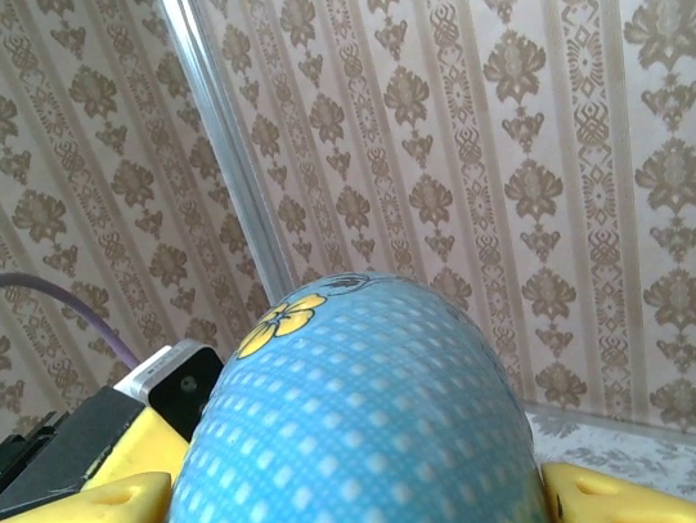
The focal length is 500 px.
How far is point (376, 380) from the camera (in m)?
0.084
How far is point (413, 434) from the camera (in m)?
0.075
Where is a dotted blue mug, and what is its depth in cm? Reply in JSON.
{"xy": [359, 475], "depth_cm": 6.8}
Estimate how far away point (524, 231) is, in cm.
61.1
